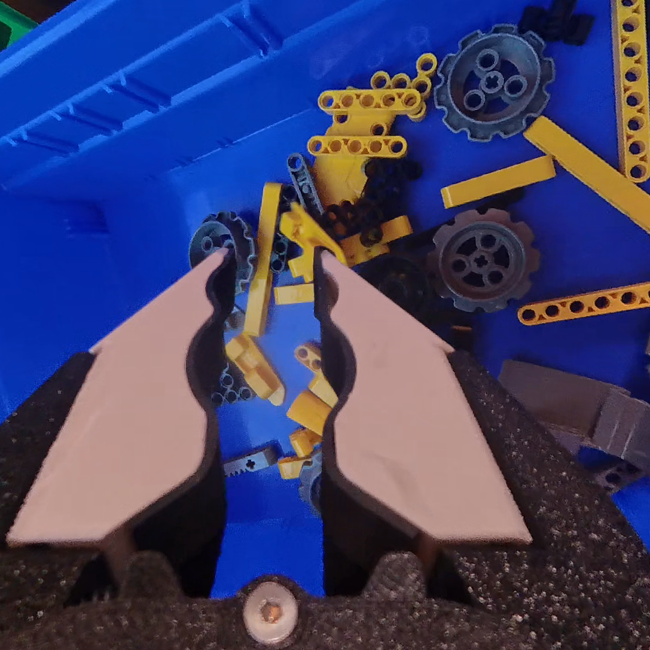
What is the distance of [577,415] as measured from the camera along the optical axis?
0.635 feet

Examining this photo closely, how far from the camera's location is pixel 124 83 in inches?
6.00

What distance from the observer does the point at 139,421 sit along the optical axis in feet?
0.257

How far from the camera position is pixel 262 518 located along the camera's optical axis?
24.7 cm

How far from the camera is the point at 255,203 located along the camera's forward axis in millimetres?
221

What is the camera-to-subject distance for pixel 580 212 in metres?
0.187

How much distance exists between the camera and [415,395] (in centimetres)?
8.8

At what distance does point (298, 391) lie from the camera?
231 millimetres

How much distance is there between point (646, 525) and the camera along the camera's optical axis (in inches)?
7.04

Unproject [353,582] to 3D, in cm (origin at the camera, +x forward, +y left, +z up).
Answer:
(17.2, -0.8, -8.9)

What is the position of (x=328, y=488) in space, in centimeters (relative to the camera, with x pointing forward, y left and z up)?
(7.5, 0.0, -2.5)

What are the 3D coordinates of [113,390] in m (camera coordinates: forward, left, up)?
(0.084, 0.038, -0.012)
